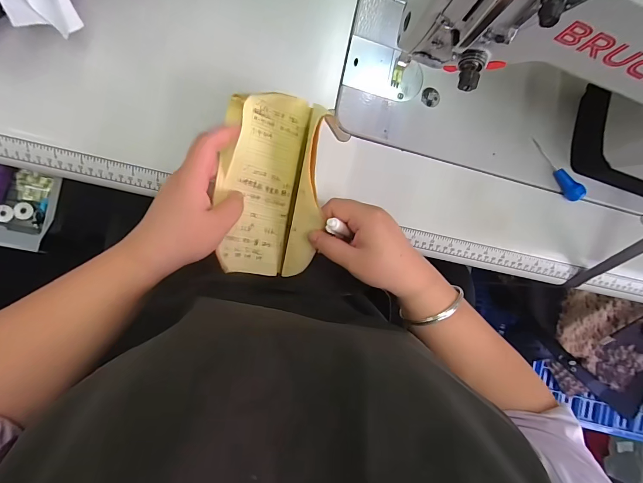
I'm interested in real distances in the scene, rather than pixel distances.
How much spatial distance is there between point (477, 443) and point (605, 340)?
30.98 inches

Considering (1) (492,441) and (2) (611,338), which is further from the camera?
(2) (611,338)

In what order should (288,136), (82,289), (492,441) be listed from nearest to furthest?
(492,441), (82,289), (288,136)

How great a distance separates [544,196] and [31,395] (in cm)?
56.3

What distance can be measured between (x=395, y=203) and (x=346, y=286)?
145mm

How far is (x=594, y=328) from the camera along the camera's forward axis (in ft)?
2.482

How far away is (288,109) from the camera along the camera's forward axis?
35.5 centimetres

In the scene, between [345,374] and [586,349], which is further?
[586,349]

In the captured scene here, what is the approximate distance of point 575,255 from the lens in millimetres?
465

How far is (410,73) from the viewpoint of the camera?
1.409ft

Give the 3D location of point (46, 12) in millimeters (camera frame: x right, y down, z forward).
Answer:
(-252, -210, 331)

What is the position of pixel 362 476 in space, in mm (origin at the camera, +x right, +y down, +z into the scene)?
(23, 131, 190)

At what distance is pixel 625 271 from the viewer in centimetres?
55.1

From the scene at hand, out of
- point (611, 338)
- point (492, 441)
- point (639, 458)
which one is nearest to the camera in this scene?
point (492, 441)

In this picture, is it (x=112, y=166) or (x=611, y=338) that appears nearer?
(x=112, y=166)

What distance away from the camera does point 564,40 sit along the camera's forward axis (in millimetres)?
264

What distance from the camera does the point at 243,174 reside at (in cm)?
34.0

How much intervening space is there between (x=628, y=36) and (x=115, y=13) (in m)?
0.466

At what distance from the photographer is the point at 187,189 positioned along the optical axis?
0.289 metres

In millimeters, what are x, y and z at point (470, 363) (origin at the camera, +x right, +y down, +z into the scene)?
(144, 118, 325)

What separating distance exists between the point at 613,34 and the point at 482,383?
304 mm

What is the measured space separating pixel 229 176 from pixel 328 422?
234 mm

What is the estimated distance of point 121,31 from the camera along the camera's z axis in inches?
14.89
